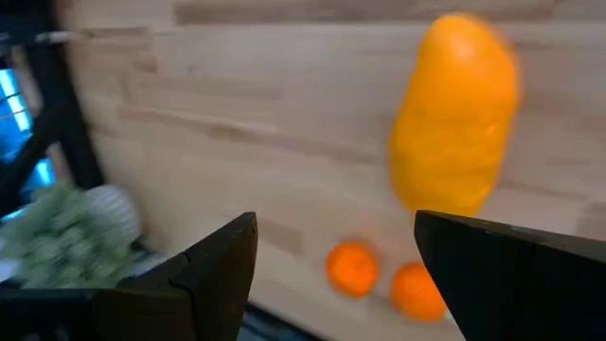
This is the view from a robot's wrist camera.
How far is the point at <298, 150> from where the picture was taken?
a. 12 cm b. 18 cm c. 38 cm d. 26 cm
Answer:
d
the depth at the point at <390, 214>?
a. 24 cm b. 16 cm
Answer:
a
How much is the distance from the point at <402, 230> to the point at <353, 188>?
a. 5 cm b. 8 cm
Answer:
a
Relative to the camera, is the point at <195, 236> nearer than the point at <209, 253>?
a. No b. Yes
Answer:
a
